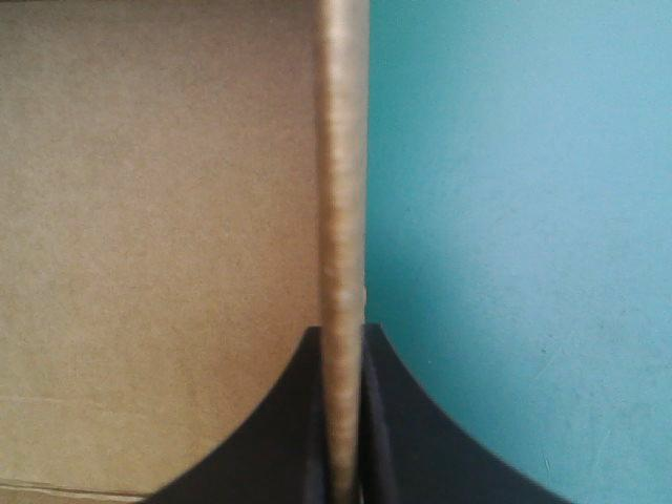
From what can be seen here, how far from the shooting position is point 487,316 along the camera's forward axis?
0.306 m

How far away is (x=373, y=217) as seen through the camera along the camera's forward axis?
0.339 meters

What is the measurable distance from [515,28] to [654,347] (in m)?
0.213

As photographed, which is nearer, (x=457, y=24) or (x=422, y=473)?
(x=422, y=473)

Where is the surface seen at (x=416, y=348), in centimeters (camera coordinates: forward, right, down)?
(31.1, 4.9, 7.2)

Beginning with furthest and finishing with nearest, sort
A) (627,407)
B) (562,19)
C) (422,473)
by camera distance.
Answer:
(562,19)
(627,407)
(422,473)

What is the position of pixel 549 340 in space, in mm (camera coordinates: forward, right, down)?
(294, 121, 64)

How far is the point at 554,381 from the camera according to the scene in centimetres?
28.8

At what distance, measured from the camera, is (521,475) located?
66 millimetres

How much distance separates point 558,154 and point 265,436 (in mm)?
294

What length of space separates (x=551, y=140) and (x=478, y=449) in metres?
0.288

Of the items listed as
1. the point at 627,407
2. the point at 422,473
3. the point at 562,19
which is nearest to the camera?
the point at 422,473

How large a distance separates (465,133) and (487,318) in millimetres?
119

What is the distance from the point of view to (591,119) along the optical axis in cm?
31.9

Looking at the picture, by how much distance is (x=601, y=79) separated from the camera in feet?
1.063

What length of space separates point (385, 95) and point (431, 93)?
31mm

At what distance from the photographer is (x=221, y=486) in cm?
6.2

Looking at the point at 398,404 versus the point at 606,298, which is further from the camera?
the point at 606,298

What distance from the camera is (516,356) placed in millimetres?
296

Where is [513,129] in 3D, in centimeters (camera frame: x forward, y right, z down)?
(33.0, 11.3, -6.2)

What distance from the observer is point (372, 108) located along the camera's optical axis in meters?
0.359

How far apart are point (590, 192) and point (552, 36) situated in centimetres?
10.8
